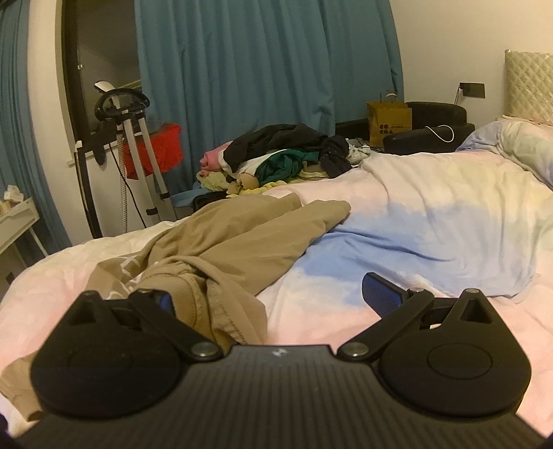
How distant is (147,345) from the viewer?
2.05 inches

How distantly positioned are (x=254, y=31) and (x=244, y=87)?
0.384 metres

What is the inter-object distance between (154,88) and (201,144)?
0.467 m

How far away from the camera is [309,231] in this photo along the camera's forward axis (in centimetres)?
37.3

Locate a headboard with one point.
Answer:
[528,90]

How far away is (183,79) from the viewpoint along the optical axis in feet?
4.257

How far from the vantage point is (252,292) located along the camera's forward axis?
294 mm

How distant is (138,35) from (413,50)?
1.793 metres

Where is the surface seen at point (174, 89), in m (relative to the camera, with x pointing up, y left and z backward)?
(0.745, 0.628, -1.286)

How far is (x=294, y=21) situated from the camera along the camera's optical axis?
4.199 feet

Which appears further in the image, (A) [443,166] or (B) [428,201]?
(A) [443,166]

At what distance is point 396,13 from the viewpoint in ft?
4.293

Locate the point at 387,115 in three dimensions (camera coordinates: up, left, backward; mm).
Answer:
(603, -632, -1366)

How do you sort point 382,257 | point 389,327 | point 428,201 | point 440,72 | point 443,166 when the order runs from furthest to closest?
1. point 440,72
2. point 443,166
3. point 428,201
4. point 382,257
5. point 389,327

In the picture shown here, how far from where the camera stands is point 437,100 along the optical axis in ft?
4.443

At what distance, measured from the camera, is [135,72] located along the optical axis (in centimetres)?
136.9

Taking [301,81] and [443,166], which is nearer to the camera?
[443,166]

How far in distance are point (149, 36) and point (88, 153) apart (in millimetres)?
832
